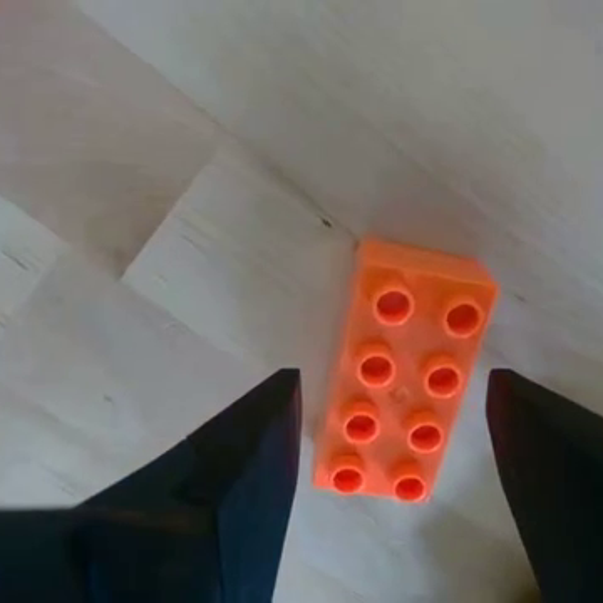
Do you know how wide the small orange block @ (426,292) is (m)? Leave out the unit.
0.032
